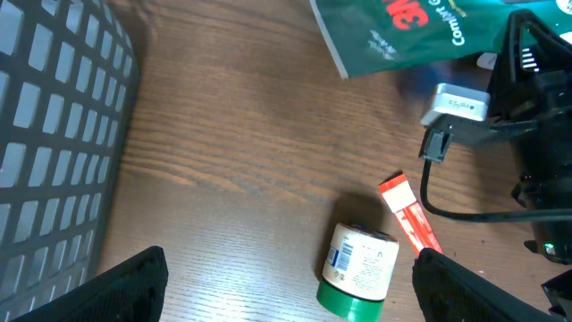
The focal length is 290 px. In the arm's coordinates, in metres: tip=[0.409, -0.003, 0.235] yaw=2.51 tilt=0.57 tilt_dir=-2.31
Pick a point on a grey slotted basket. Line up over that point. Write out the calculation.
Grey slotted basket: pixel (70, 72)
Where the gripper would land: (272, 213)
Offset right in the picture ≈ -0.147 m
Offset up in the picture ≈ 0.106 m
Picture right, in the arm's axes = (cos(yaw), sin(yaw)) = (cos(2.51), sin(2.51)) = (-0.807, 0.590)
Picture up, in the arm's axes = (-sin(yaw), cos(yaw)) = (-0.590, -0.807)
Move = offset right × picture right + offset up × picture up = -0.147 × (-0.807, 0.590) + 0.106 × (-0.590, -0.807) = (0.056, -0.172) m
New position = tip + move = (0.409, -0.003) + (0.056, -0.172) = (0.465, -0.175) m
Length of the move = √(0.056² + (-0.172)²) = 0.181 m
Lined up before the move (within 0.02 m)? 0.181 ≥ 0.02, so no
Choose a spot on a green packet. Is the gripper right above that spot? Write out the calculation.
Green packet: pixel (386, 35)
Where the gripper would land: (272, 213)
Offset right in the picture ≈ 0.100 m
Offset up in the picture ≈ 0.167 m
Picture right, in the arm's axes = (cos(yaw), sin(yaw)) = (cos(2.51), sin(2.51)) = (-0.807, 0.590)
Picture up, in the arm's axes = (-sin(yaw), cos(yaw)) = (-0.590, -0.807)
Move = offset right × picture right + offset up × picture up = 0.100 × (-0.807, 0.590) + 0.167 × (-0.590, -0.807) = (-0.179, -0.076) m
New position = tip + move = (0.409, -0.003) + (-0.179, -0.076) = (0.230, -0.079) m
Length of the move = √((-0.179)² + (-0.076)²) = 0.194 m
Lined up (within 0.02 m)? 0.194 ≥ 0.02, so no
